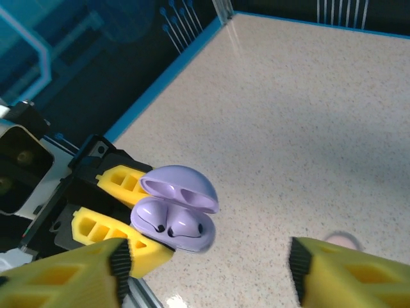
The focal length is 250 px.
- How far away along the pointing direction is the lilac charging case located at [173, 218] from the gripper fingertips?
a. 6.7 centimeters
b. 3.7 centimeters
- b.
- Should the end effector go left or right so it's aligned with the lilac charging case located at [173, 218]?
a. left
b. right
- a.
